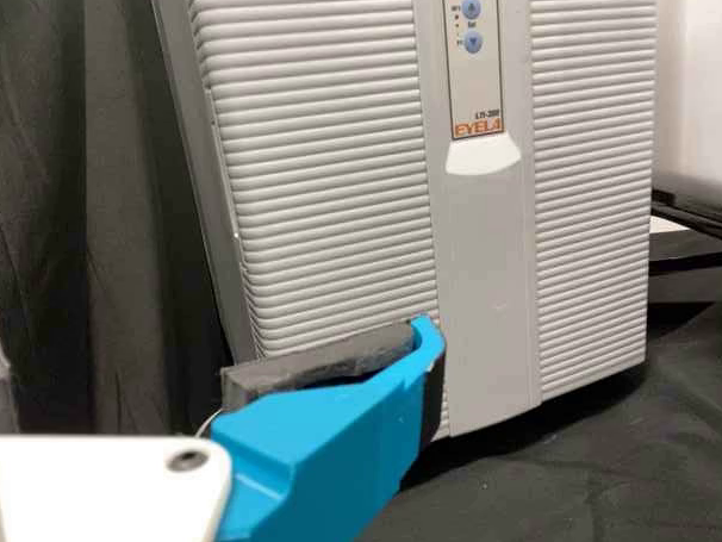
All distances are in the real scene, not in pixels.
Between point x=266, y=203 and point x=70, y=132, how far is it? Around 37.0 cm.
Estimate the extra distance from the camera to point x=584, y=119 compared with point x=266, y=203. Around 6.7 cm.
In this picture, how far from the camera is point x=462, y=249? Around 35.3 cm.
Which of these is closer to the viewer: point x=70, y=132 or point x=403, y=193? Point x=403, y=193.
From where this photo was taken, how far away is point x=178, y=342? Around 63.7 cm.
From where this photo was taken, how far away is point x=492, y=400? Around 39.0 cm.
